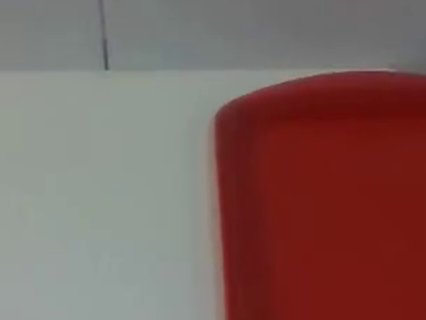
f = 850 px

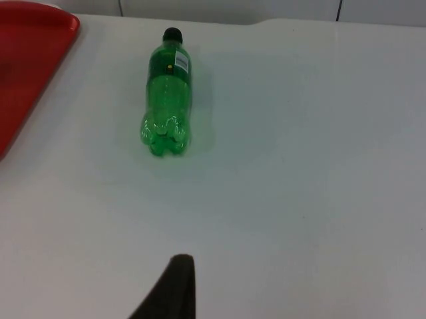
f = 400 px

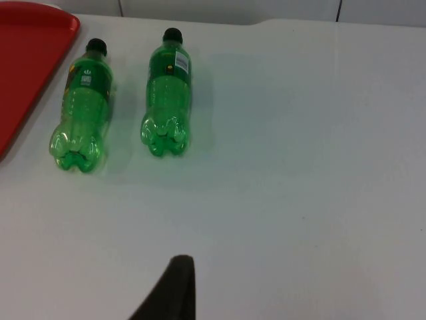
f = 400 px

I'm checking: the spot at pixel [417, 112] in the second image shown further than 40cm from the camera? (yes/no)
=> Yes.
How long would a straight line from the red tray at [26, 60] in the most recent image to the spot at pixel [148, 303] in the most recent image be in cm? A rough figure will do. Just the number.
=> 68
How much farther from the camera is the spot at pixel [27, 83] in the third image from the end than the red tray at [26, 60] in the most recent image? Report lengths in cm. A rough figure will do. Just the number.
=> 13
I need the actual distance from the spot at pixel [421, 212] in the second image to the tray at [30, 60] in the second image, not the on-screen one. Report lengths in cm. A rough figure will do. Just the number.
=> 61
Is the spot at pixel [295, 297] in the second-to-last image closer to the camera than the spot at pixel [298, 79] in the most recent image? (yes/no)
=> Yes.
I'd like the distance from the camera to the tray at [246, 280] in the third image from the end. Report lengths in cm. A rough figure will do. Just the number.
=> 61
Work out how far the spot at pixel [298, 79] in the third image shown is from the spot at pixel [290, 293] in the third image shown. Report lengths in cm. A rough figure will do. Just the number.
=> 34
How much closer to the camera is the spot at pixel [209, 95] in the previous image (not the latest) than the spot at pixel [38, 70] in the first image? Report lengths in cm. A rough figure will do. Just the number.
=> 21
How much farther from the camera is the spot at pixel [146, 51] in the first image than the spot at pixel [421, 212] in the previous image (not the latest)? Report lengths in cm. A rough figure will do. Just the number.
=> 35
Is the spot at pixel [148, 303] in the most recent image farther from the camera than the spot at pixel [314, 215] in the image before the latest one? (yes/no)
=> No.
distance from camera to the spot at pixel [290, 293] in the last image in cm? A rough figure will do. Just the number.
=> 40
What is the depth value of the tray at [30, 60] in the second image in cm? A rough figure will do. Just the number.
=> 66
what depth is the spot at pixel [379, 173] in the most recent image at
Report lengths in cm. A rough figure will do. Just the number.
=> 49
